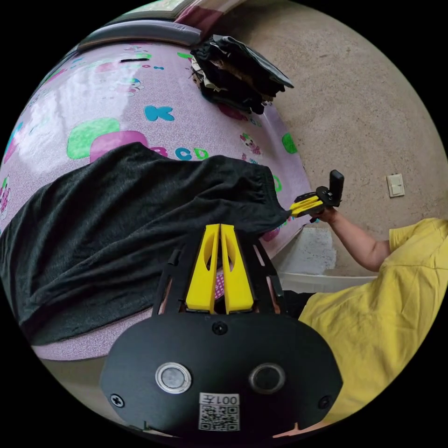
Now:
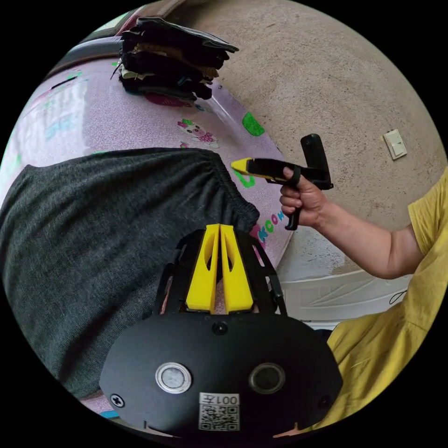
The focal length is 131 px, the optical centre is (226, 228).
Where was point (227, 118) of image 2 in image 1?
[271, 133]
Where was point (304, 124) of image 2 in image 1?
[327, 154]
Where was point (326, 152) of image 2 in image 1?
hidden
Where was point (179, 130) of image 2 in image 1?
[241, 142]
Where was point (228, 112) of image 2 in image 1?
[273, 127]
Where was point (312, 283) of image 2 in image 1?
[306, 278]
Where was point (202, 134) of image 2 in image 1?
[254, 147]
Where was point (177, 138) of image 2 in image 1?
[240, 150]
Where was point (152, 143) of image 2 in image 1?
[228, 152]
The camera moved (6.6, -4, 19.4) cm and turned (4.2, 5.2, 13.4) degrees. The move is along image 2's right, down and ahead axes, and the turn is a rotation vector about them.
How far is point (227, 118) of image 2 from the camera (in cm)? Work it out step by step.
In image 1: (271, 133)
Lens distortion: too large to triangulate
Depth by eye ≈ 47.2 cm
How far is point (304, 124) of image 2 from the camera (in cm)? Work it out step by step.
In image 1: (327, 154)
Lens distortion: too large to triangulate
Depth by eye ≈ 35.6 cm
